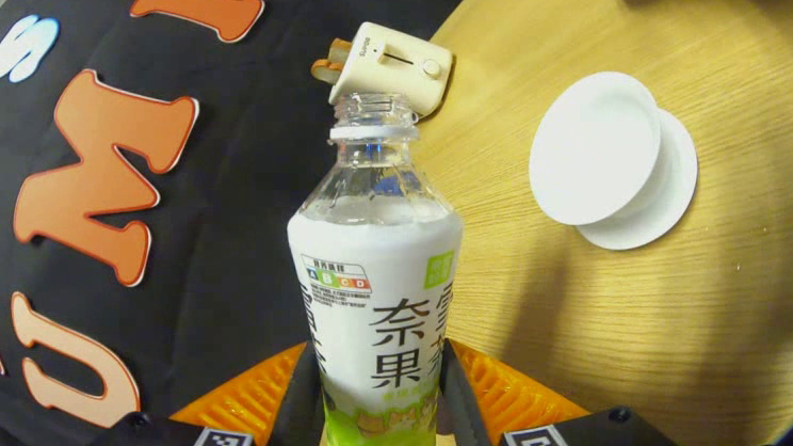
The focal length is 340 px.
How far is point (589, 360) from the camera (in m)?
0.17
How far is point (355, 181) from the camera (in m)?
0.10
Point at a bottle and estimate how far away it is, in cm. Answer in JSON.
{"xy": [377, 228], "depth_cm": 9.3}
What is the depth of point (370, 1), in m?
0.72
